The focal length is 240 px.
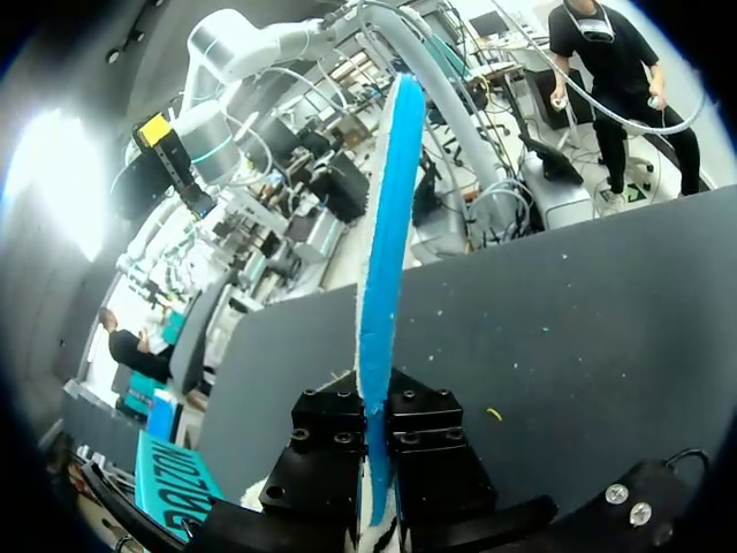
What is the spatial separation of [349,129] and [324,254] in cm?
317.9

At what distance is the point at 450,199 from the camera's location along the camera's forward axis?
1.011 meters

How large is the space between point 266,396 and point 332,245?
1773 millimetres

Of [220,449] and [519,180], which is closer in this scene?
[220,449]

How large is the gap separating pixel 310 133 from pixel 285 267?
2.707 meters

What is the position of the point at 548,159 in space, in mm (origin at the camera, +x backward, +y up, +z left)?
(-656, 469, -648)

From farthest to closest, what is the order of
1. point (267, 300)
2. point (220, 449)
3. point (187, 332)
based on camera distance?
1. point (267, 300)
2. point (187, 332)
3. point (220, 449)

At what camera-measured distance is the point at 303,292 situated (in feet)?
6.123

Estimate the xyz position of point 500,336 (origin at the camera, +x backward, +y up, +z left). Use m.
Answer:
(-0.167, -0.041, -0.095)

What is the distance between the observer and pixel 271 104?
386.1 cm

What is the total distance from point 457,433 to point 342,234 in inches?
85.78

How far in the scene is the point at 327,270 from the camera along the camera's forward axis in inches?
77.27

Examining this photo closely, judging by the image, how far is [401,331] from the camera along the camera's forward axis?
23.1cm

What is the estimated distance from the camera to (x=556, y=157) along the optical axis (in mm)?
592

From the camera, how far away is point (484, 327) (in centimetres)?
18.0

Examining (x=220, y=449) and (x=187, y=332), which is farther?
(x=187, y=332)

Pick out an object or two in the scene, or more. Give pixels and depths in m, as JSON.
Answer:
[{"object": "insole", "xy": [385, 230], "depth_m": 0.066}]

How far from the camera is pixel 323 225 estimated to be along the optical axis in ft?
6.447
